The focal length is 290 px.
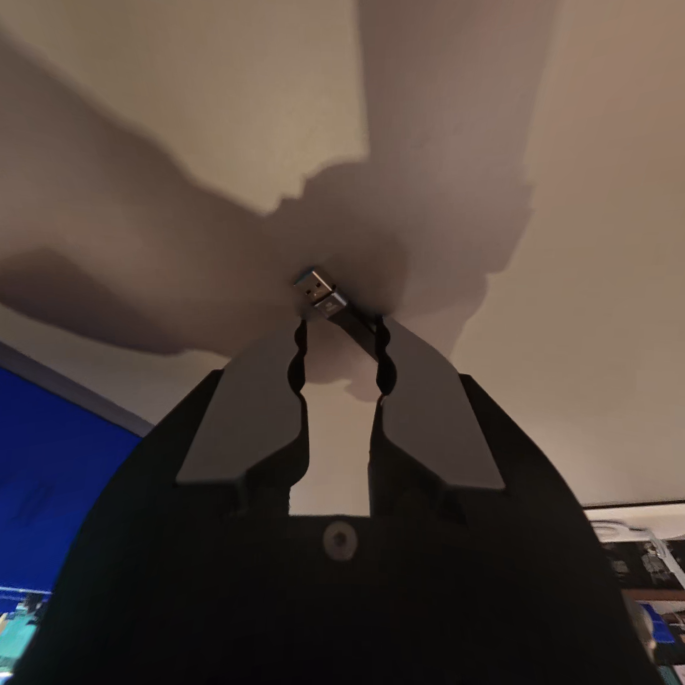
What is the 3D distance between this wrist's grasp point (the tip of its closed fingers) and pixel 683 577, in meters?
0.508

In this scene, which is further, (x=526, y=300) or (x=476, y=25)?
(x=526, y=300)

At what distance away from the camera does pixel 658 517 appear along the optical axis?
13.00 inches

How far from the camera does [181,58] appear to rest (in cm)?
8.0

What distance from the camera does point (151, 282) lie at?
0.133m

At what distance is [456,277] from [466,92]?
62mm

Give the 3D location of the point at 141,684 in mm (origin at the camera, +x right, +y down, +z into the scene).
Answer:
(-25, 42, 36)

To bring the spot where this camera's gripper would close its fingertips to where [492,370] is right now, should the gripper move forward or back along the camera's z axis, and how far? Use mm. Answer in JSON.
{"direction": "forward", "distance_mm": 24}

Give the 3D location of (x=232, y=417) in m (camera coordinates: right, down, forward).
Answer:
(-0.029, 0.020, 0.076)

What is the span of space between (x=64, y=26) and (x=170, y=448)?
0.374 ft

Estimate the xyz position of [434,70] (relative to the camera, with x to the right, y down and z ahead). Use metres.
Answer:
(0.025, -0.075, 0.079)

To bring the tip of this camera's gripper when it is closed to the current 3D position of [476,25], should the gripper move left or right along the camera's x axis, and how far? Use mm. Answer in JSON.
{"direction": "right", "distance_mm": 34}

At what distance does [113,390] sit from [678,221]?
30.6 centimetres

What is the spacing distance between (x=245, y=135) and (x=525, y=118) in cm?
8.6

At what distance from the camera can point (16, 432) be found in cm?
17.4

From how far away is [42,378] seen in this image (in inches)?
7.56

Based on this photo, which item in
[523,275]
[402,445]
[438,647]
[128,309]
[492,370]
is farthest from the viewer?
[492,370]

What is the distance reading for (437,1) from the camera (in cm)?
7.1

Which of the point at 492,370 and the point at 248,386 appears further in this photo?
the point at 492,370

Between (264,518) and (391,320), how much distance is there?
0.291ft

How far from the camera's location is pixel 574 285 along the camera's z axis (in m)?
0.125

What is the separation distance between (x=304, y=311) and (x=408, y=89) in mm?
92

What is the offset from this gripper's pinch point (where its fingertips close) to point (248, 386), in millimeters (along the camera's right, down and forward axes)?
(-29, 23, -57)

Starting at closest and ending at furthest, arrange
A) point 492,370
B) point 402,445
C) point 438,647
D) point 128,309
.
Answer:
1. point 438,647
2. point 402,445
3. point 128,309
4. point 492,370

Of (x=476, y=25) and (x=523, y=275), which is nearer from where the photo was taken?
(x=476, y=25)

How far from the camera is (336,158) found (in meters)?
0.095

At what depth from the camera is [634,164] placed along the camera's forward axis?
93 millimetres
